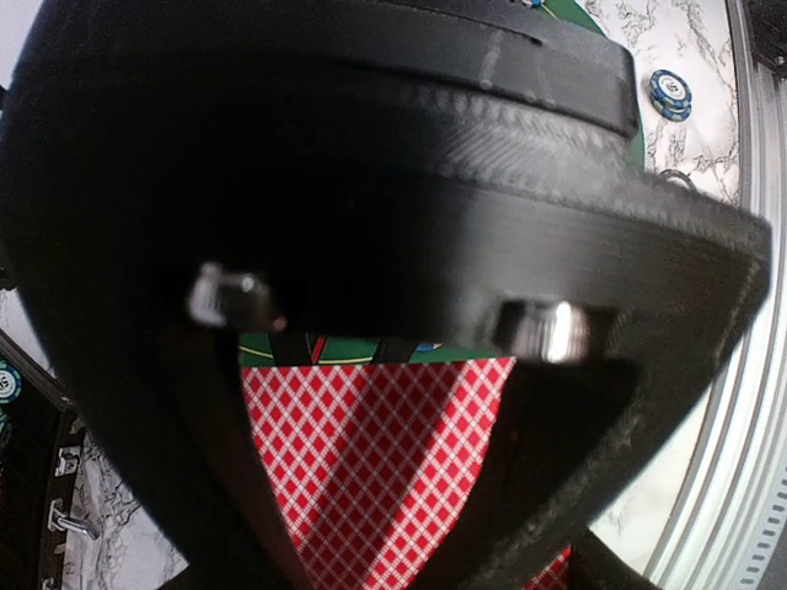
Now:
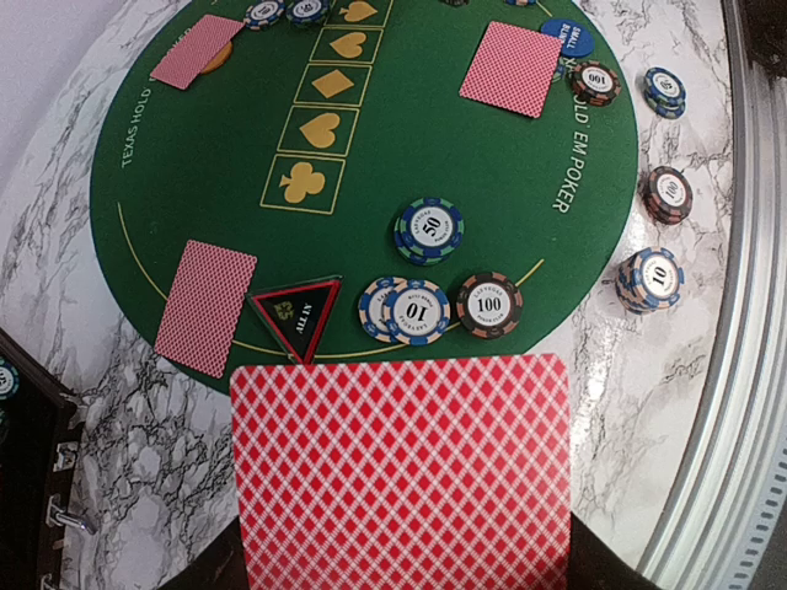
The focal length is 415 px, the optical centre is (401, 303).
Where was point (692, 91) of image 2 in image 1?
[698, 94]
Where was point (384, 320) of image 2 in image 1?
hidden
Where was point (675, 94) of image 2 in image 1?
[681, 96]
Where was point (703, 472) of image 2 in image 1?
[710, 478]
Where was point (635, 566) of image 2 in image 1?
[641, 572]
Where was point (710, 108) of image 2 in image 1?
[715, 111]
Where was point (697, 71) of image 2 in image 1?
[703, 74]
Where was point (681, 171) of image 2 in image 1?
[688, 174]
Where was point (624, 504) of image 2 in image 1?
[630, 510]
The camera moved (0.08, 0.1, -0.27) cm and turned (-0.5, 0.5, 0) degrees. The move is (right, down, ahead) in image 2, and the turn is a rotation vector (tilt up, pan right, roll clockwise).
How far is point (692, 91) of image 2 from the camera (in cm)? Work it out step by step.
Same point in image 1: (698, 94)
Lens distortion: too large to triangulate
Depth by eye ≈ 27.9 cm
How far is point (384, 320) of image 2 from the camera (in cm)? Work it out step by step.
Same point in image 1: hidden, so can't triangulate
Depth by eye ≈ 24.9 cm
